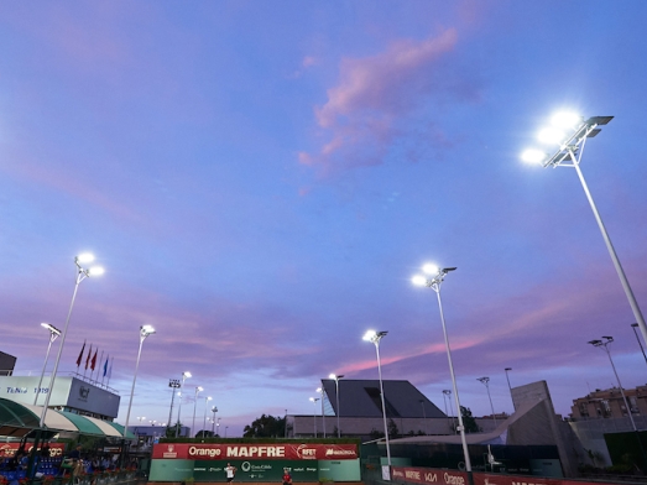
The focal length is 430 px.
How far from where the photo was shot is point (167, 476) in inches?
1480

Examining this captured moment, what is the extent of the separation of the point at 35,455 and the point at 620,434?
50.1 meters

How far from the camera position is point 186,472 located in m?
37.6

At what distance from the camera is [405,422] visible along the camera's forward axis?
8247 centimetres

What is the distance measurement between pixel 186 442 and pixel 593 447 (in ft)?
140

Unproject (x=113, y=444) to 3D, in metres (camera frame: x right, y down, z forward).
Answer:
(-30.44, 29.01, 56.53)

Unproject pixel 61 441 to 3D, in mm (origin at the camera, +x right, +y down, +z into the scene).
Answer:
(-30246, 22842, 44391)

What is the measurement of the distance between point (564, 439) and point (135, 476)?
45.5 meters

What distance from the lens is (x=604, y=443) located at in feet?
159

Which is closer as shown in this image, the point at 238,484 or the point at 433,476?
the point at 433,476

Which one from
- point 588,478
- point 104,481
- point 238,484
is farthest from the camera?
point 588,478

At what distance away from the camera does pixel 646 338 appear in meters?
14.6

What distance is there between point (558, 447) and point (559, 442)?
1.19 metres

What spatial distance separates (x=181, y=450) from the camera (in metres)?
37.9

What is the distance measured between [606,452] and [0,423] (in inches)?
2127

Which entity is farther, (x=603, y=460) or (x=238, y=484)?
(x=603, y=460)

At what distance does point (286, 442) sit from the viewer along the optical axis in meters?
42.5

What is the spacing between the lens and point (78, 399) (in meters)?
52.0

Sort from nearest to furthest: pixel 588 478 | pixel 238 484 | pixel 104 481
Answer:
pixel 104 481, pixel 238 484, pixel 588 478

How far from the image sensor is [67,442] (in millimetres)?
37926

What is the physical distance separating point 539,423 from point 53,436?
4920 cm

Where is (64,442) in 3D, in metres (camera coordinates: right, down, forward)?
(-29.54, 22.76, 44.03)
